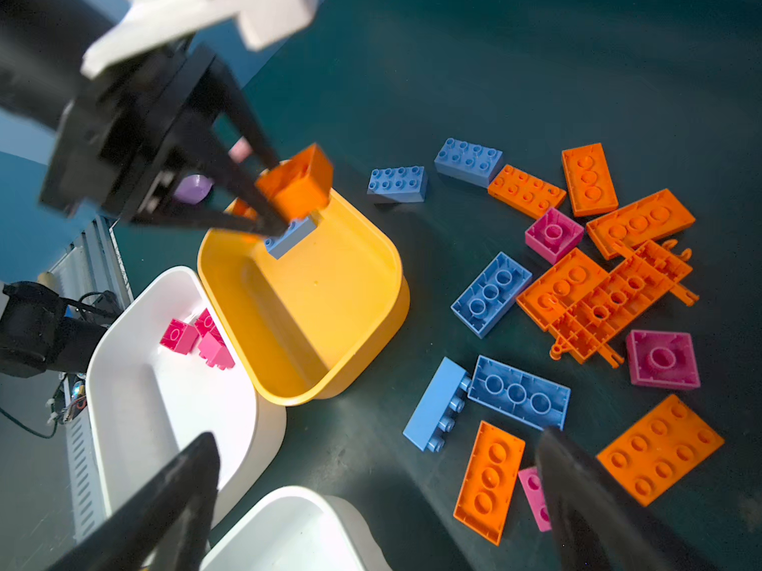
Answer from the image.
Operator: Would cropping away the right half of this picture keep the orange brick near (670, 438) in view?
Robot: No
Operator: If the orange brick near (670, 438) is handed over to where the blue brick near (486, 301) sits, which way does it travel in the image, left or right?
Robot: Left
